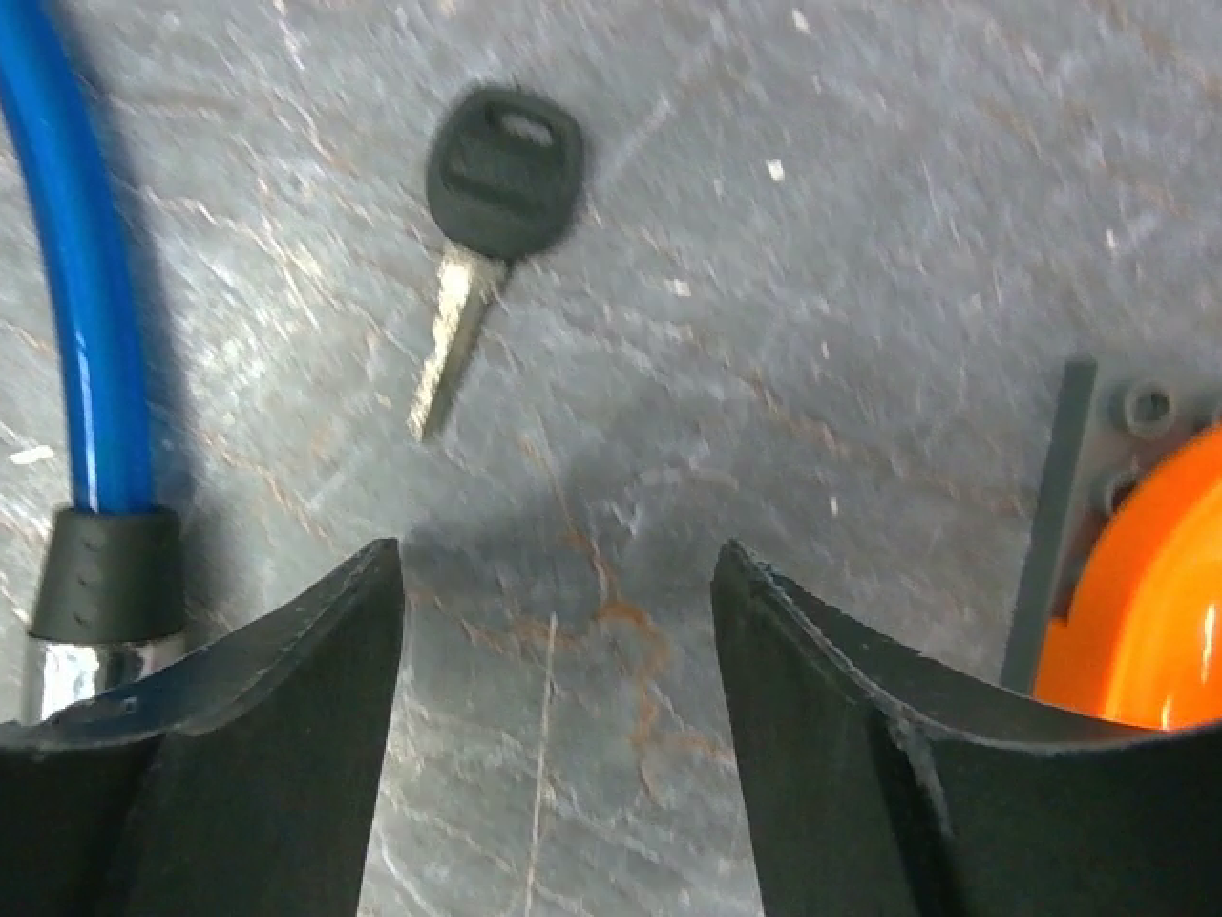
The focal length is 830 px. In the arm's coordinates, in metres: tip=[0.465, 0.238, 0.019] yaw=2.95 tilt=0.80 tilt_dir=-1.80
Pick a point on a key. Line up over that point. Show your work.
Key: at (506, 151)
Spot straight below the gripper: (557, 545)
Offset right in the image ≈ -0.009 m
Offset up in the image ≈ 0.071 m
Image right, in the arm's axes = (cos(yaw), sin(yaw)) = (cos(2.95), sin(2.95)) = (-0.982, 0.190)
Image up, in the arm's axes = (-sin(yaw), cos(yaw)) = (-0.190, -0.982)
Move = offset right × image right + offset up × image up = -0.009 × (-0.982, 0.190) + 0.071 × (-0.190, -0.982) = (-0.005, -0.071) m
New position = tip + move = (0.465, 0.238) + (-0.005, -0.071) = (0.460, 0.167) m
Length of the move = √((-0.005)² + (-0.071)²) = 0.071 m
Lined up before moving (within 0.02 m)? 0.071 ≥ 0.02, so no
